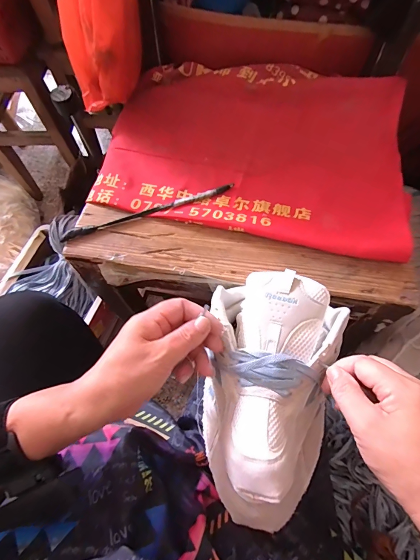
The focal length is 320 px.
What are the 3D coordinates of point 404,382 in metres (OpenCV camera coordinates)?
(0.152, 0.080, 0.252)

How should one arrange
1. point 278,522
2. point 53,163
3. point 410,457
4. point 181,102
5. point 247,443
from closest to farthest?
point 410,457 → point 247,443 → point 278,522 → point 181,102 → point 53,163

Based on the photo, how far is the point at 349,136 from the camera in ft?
1.491

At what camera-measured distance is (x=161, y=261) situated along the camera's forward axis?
39.7cm

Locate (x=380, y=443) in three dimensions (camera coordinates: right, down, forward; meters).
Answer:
(0.123, 0.119, 0.234)

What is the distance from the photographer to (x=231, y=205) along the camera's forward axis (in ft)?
1.379

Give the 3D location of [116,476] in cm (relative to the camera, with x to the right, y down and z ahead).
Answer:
(-9.0, 18.7, 30.7)

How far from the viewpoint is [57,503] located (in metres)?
0.260

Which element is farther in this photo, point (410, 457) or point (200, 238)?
point (200, 238)

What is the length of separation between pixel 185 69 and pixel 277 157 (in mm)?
225

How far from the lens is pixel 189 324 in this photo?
11.77 inches

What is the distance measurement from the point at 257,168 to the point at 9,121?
962mm

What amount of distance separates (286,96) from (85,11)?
0.926ft

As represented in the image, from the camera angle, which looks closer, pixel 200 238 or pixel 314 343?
pixel 314 343

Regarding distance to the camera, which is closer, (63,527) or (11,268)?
(63,527)

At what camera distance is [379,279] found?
1.229 feet

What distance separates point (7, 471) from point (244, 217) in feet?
1.110

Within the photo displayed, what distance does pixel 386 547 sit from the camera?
585 mm

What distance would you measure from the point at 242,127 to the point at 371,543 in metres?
0.766

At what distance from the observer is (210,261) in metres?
0.394

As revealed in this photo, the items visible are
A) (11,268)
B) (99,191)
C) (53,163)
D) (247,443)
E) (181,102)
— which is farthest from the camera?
(53,163)

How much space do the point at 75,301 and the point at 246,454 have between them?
57.8 cm

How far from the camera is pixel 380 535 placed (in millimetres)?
597
